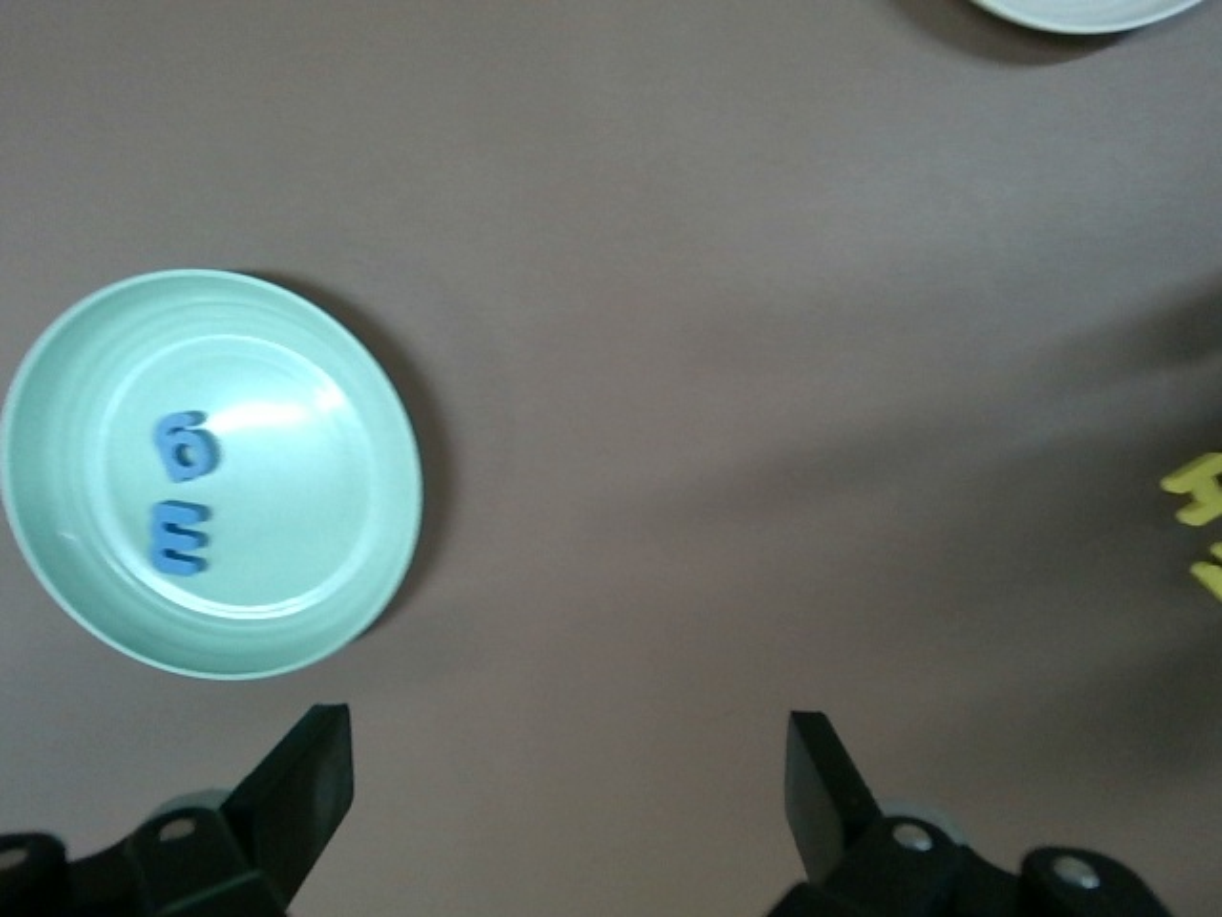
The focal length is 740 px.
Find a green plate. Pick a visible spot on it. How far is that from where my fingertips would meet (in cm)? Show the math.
Where the fingertips would meet: at (570, 746), depth ~ 16.4 cm
Green plate: at (214, 495), depth ~ 37.2 cm
Forward = object depth - fingertip depth = 37.2 - 16.4 = 20.8 cm
Right of the fingertips ~ -19.3 cm
Down from the fingertips ~ -4.8 cm
Total distance = sqrt(forward**2 + right**2 + down**2) = sqrt(20.8**2 + (-19.3)**2 + (-4.8)**2) = 28.8 cm
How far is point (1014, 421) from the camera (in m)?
0.380
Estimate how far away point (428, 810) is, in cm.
40.9
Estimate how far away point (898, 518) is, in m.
0.387
